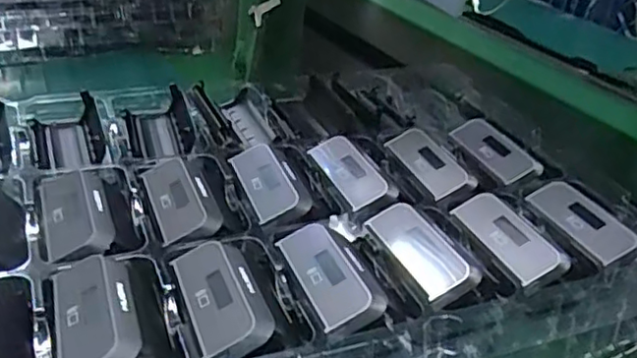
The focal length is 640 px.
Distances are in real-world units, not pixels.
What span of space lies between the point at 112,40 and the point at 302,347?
66.3 centimetres

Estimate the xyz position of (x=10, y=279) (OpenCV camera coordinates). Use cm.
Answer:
(-15.0, 4.9, 31.3)

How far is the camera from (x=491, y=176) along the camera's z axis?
0.450 meters

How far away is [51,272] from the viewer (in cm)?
32.1

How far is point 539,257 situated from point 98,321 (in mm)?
232

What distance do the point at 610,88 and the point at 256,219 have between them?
81.5 cm

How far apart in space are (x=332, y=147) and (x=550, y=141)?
26.62 inches

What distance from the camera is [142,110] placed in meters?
0.509

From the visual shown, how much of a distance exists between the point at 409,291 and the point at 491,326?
0.048m

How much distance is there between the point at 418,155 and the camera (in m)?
0.451

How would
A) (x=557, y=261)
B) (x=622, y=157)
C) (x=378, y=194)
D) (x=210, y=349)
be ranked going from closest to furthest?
(x=210, y=349), (x=557, y=261), (x=378, y=194), (x=622, y=157)

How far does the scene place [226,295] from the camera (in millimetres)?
304

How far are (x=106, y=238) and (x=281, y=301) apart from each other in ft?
0.321

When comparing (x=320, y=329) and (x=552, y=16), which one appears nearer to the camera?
(x=320, y=329)

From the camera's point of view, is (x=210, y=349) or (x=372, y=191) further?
(x=372, y=191)

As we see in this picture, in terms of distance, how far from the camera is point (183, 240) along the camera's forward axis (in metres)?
0.350

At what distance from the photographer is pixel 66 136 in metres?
0.462

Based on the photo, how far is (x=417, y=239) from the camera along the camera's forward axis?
365 millimetres

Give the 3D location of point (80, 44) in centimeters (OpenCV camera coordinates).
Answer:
(-30.7, -17.3, 82.8)

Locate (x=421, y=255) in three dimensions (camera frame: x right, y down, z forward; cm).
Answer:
(5.6, 4.2, 35.3)

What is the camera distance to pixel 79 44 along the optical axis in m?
0.828

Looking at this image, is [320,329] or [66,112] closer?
[320,329]

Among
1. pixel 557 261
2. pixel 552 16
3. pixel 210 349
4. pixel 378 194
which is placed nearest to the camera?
pixel 210 349
